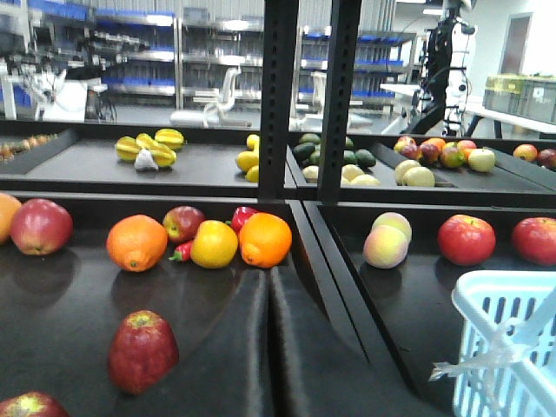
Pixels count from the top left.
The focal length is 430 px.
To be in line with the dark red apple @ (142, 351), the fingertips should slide 12.4cm left.
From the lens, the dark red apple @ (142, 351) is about 43.5cm away.
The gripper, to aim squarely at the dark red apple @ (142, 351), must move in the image down.
